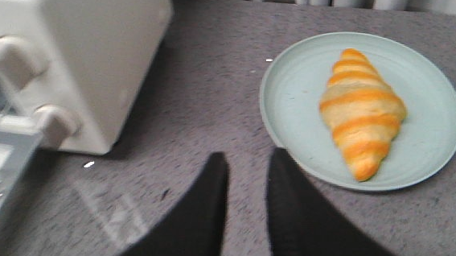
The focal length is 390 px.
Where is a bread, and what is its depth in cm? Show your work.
Position in the image: (363, 112)
Endpoints: (329, 79), (388, 151)
Size in pixels = √((388 − 329)² + (151 − 79)²) = 93 px
True size ≈ 9.1 cm
Distance = focal length × true size ÷ size in pixels = 390 × 9.1 ÷ 93 = 38.2 cm
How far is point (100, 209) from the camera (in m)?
0.360
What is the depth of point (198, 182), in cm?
9.2
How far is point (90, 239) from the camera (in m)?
0.343
